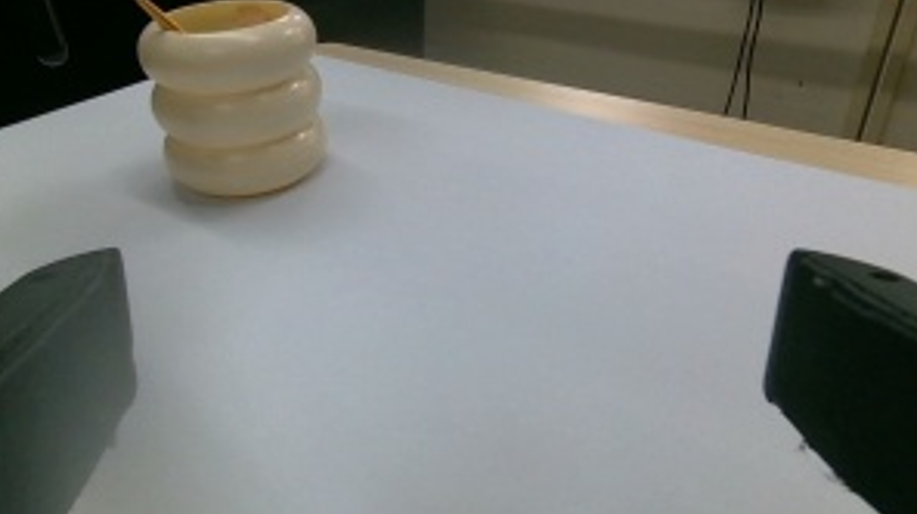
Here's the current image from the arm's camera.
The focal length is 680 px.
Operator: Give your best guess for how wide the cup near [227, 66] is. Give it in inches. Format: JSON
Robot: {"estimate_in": 3.8}
